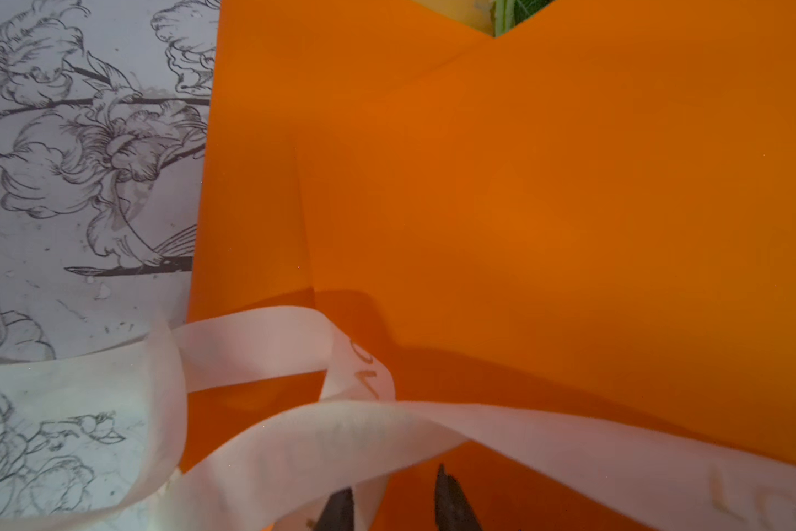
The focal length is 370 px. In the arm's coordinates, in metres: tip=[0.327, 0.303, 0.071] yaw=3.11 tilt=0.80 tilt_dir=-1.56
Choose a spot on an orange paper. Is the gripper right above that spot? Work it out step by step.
Orange paper: pixel (607, 212)
Where the gripper would land: (393, 483)
Error right in the image ≈ 0.062 m
Error up in the image ≈ 0.070 m
Image right, in the arm's axes = (cos(yaw), sin(yaw)) = (cos(3.11), sin(3.11)) = (-1.000, 0.032)
Image up, in the arm's axes = (-sin(yaw), cos(yaw)) = (-0.032, -1.000)
Move = error right · image right + error up · image up = 0.062 · (-1.000, 0.032) + 0.070 · (-0.032, -1.000) = (-0.064, -0.068) m
Goal = tip + move = (0.327, 0.303) + (-0.064, -0.068) = (0.263, 0.235) m
Distance to move = √((-0.064)² + (-0.068)²) = 0.093 m
Lined up (within 0.02 m)? 0.093 ≥ 0.02, so no
